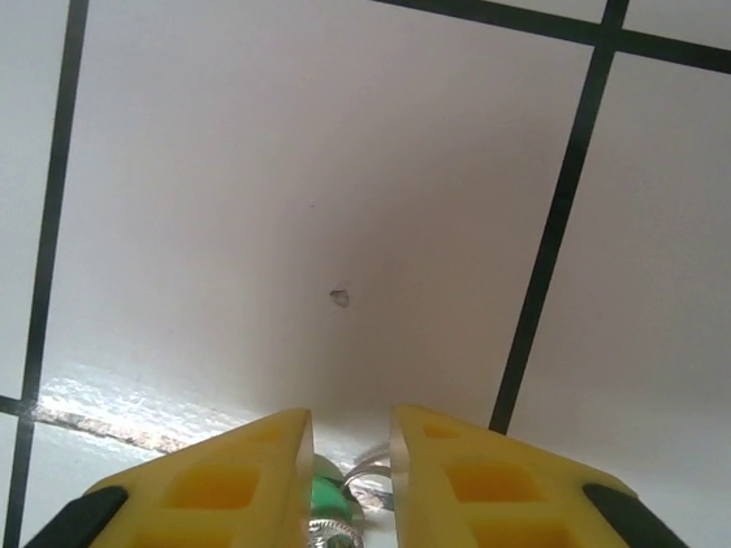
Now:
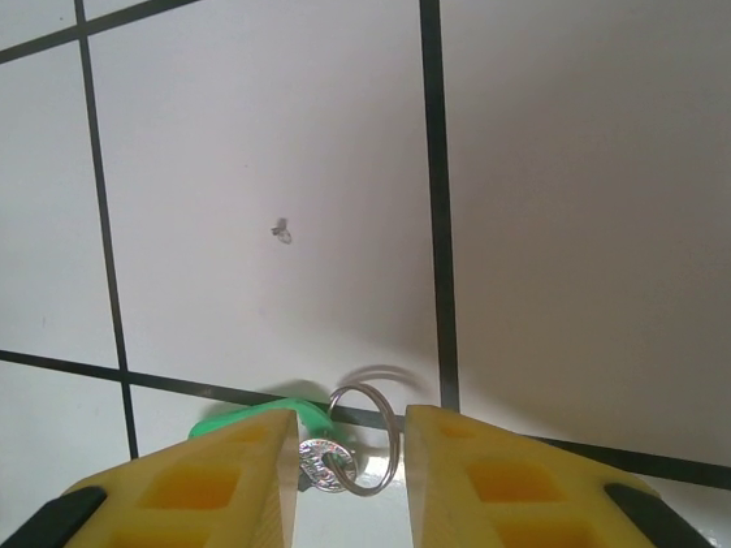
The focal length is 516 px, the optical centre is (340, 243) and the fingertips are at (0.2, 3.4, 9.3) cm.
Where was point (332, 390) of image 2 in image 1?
[348, 468]
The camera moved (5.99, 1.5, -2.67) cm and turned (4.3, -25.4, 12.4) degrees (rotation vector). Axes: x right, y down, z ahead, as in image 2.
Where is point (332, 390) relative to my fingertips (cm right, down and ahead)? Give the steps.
In image 1: (348, 468)
Lens distortion: small
With the camera's turn undone = (348, 468) rotated by (-4.3, 25.4, -12.4) degrees = (665, 516)
Parallax in x = 665 - 332 = 333 px
Pixels from centre = 665 - 340 = 325 px
Depth = (focal length × move right - pixels from centre × move ahead) / parallax = (516 × 5.99 - 325 × (-2.67)) / 333 = (3090.84 - (-867.75)) / 333 = 3958.59 / 333 = 11.9 cm
Right of the camera = (x - centre x) × depth / focal length = (332 - 340) × 11.9 / 516 = -0.2 cm
Down from the camera = (y - centre y) × depth / focal length = (390 - 243) × 11.9 / 516 = 3.4 cm
From the fingertips = (right, down, depth) - fingertips = (-0.2, 3.4, 11.9) - (0.2, 3.4, 9.3) = (-0.4, 0.0, 2.6) cm
If I closed now, would that point be between the fingertips? no
